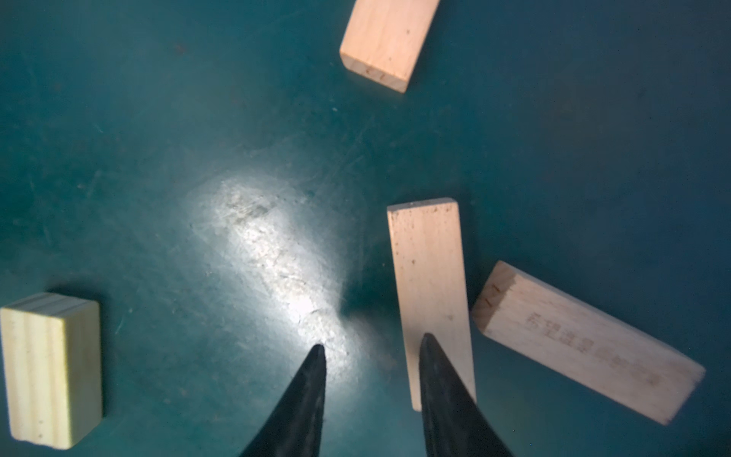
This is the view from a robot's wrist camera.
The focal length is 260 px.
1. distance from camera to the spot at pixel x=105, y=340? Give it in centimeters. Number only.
12.0
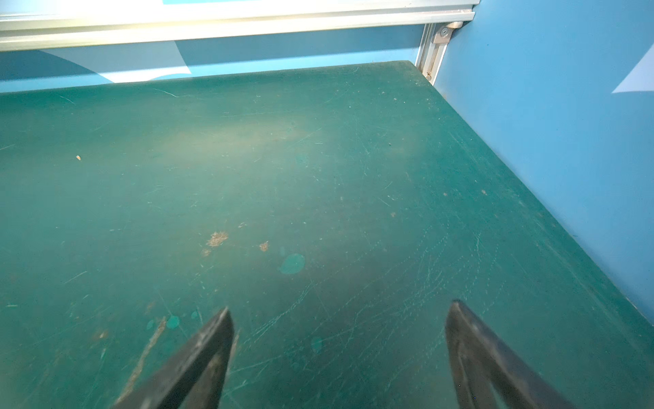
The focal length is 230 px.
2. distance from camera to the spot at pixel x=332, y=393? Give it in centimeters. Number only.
13.2
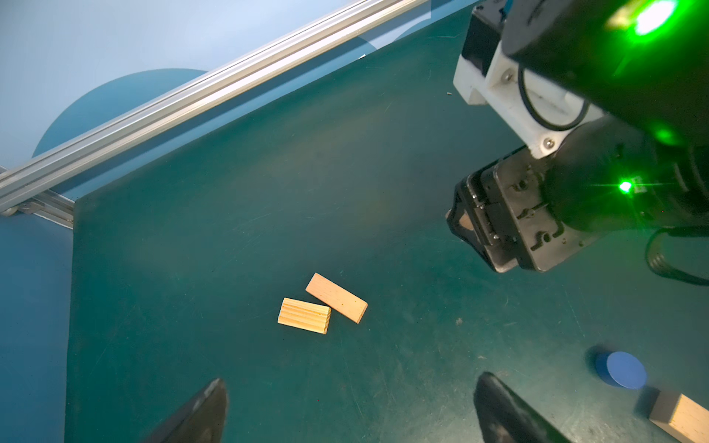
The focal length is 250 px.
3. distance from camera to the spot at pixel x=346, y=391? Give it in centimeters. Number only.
27.5
